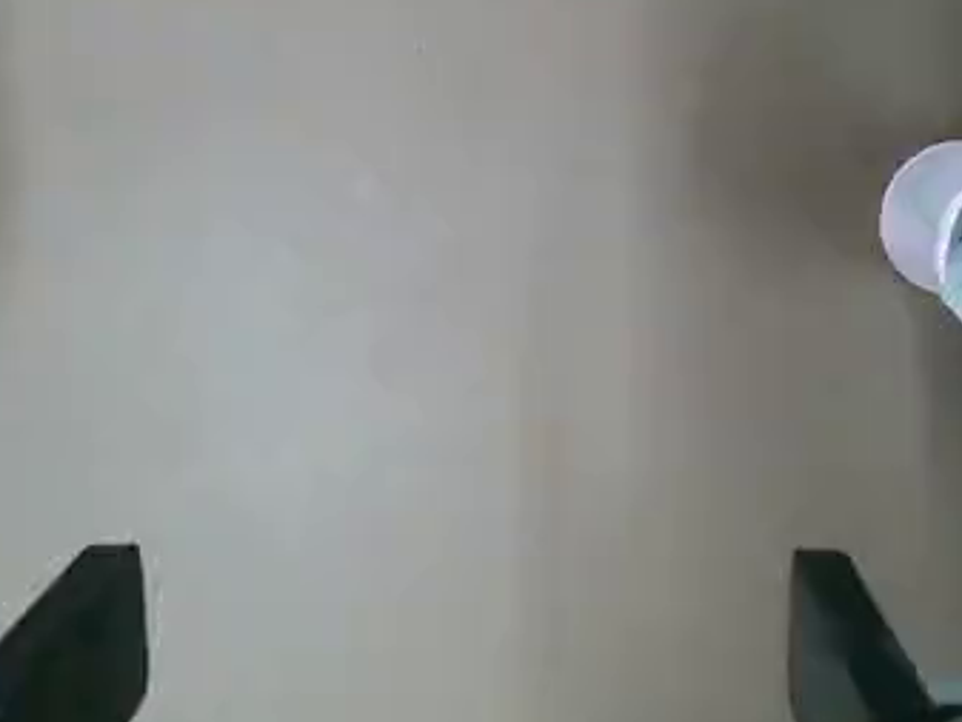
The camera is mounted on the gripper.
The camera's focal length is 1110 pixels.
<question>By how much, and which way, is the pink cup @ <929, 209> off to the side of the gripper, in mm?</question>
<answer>185 millimetres to the right</answer>
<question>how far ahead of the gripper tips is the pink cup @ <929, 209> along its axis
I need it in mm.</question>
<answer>363 millimetres</answer>
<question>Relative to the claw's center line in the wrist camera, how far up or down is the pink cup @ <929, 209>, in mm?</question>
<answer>4 millimetres up</answer>
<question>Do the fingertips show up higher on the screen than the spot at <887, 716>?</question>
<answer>yes</answer>
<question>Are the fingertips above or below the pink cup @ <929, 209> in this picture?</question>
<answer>below</answer>
